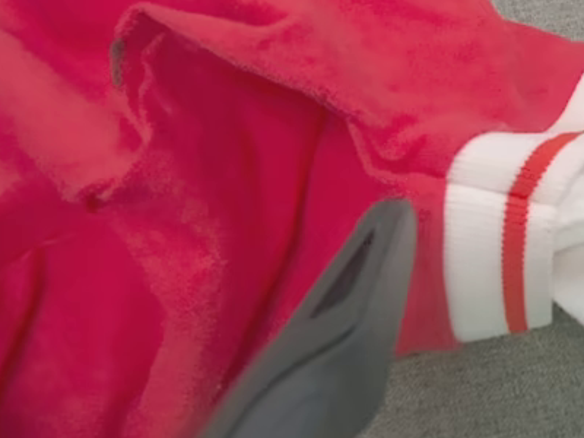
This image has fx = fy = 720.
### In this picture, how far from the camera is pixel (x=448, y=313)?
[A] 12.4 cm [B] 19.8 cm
A

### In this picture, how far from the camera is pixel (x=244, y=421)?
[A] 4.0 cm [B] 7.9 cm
B

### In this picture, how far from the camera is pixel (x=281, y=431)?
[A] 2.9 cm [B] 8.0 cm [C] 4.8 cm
B

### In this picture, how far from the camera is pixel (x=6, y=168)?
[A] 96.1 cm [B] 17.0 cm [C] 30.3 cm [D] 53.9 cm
B

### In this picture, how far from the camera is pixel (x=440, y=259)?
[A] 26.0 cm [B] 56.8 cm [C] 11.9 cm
C

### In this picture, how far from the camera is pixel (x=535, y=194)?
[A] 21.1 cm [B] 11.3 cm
B

